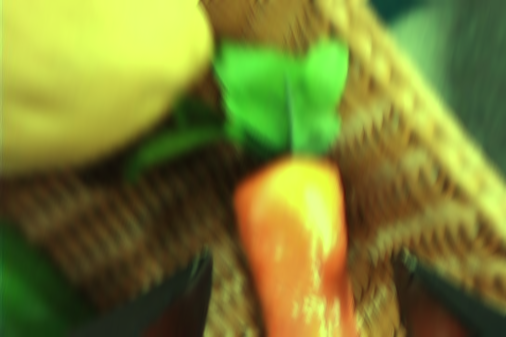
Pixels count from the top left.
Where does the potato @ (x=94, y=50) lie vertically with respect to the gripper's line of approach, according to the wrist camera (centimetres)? Up 6.3 cm.
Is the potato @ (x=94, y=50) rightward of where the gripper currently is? Nope.
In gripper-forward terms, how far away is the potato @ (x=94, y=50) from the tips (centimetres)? Around 1.6 cm.
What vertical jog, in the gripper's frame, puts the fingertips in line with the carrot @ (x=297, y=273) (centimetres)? Up 0.8 cm.
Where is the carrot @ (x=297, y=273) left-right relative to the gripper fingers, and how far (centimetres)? Left 0.3 cm.
